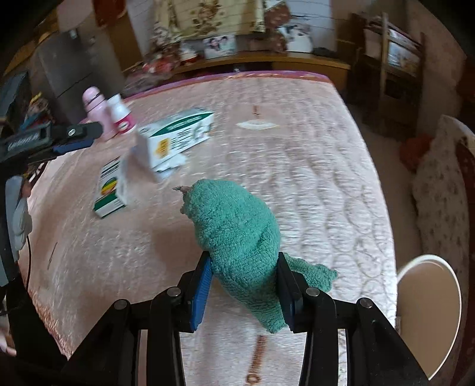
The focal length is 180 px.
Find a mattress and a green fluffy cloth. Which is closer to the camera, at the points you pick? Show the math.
Mattress: at (311, 178), depth ≈ 20.3 cm
Green fluffy cloth: at (237, 232), depth ≈ 10.8 cm
Depths: 10.8 < 20.3
Closer: green fluffy cloth
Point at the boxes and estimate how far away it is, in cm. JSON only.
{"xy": [113, 189], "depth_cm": 20.7}
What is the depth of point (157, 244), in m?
0.183
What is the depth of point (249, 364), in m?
0.109
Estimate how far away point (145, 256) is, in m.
0.176
